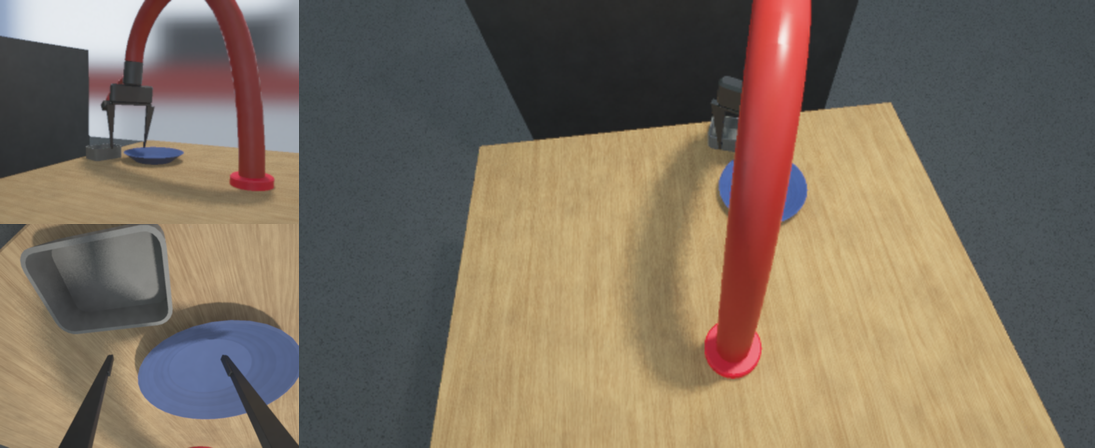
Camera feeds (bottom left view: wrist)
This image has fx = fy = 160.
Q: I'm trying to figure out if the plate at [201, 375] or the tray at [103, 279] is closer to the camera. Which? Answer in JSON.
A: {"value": "tray"}
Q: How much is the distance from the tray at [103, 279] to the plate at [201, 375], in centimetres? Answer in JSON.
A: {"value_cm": 15.7}
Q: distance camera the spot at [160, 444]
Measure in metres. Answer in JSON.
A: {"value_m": 0.367}
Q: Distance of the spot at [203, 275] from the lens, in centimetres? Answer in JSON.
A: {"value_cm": 13.2}
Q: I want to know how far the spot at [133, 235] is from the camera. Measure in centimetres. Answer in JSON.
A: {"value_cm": 11.4}
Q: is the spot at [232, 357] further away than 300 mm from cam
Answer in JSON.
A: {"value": false}
